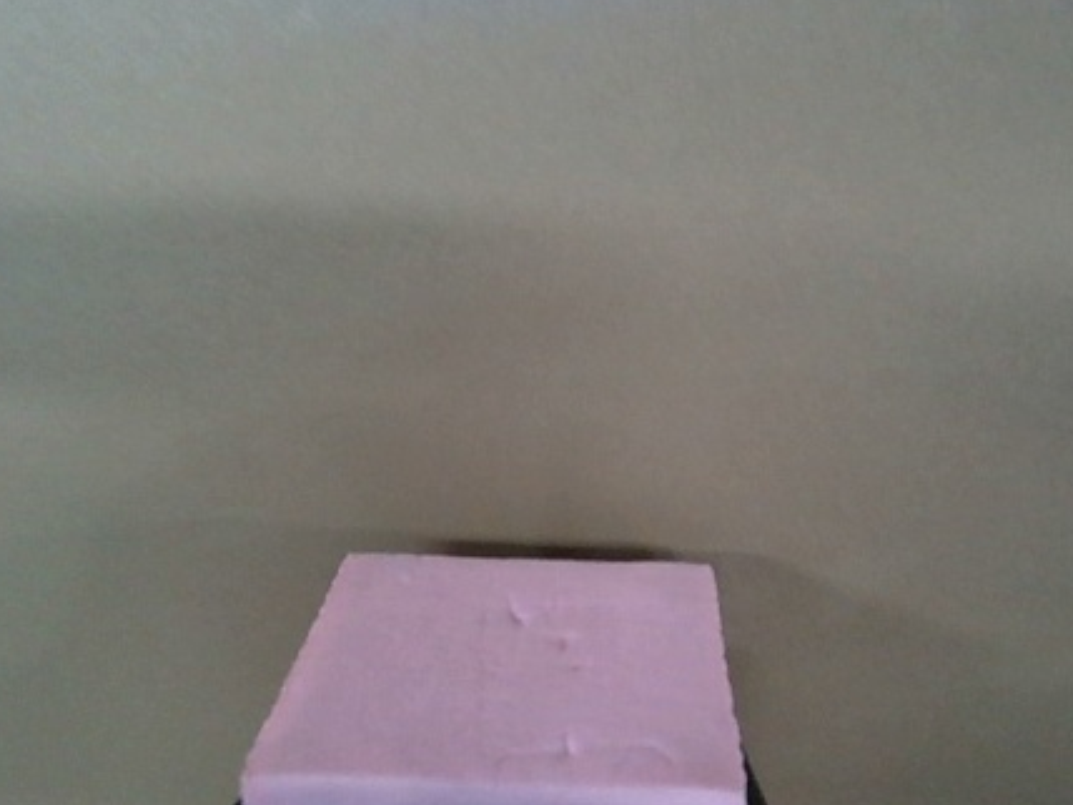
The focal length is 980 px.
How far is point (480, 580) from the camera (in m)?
0.153
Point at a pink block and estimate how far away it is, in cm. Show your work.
Pixel: (495, 788)
Opposite edges: (244, 791), (743, 791)
Span in pixels = 743 - 244 = 499 px
Physical span: about 6.0 cm
Depth = focal length * physical span / span in pixels = 980 * 6.0 / 499 = 11.8 cm
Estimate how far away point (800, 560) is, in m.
0.181
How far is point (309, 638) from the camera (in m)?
0.140
